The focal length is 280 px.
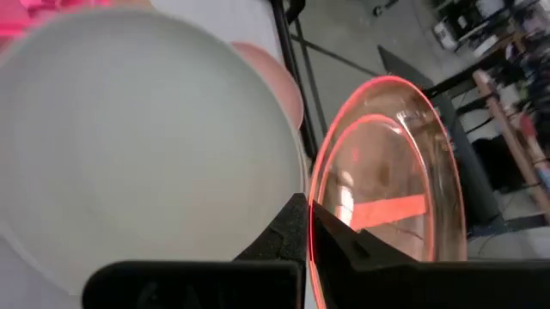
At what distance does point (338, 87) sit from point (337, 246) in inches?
92.92

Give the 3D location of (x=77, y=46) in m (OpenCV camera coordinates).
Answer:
(-0.113, -0.062, 0.156)

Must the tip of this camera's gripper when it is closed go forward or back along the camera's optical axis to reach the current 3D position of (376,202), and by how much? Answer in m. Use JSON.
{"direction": "forward", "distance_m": 0.044}

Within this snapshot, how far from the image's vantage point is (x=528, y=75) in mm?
2171

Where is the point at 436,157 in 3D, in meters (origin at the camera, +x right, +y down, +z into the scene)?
(0.104, 0.001, 0.179)

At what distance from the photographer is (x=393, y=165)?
0.165 meters

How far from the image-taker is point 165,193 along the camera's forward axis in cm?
17.7

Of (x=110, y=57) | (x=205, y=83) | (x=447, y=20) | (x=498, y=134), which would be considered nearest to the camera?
(x=110, y=57)

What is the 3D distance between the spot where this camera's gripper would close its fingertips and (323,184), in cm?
2.4

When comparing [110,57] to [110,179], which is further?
[110,57]

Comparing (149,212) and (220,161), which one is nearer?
(149,212)

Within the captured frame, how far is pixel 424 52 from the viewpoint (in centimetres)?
411.2

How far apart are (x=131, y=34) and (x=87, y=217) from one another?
0.119 m

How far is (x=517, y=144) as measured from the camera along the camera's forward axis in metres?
1.840

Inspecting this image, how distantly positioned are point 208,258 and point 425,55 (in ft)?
15.832

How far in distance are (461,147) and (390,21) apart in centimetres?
249.1

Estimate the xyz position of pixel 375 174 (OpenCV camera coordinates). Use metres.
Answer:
(0.055, 0.011, 0.155)

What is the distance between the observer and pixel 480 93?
2244 mm

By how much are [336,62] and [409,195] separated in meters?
2.454

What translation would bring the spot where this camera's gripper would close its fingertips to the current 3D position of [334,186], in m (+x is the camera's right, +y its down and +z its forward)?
(0.018, -0.004, 0.026)

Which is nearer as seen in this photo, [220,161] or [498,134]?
[220,161]

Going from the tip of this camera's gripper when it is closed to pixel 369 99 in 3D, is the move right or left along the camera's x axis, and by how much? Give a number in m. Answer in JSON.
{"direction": "right", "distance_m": 0.040}

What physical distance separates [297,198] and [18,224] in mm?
117

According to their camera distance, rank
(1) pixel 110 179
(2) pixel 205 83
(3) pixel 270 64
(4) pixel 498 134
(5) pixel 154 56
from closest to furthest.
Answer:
(1) pixel 110 179 < (5) pixel 154 56 < (2) pixel 205 83 < (3) pixel 270 64 < (4) pixel 498 134

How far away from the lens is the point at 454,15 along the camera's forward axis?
383.5cm

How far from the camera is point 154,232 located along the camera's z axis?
6.22 inches

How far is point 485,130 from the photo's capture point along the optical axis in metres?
2.196
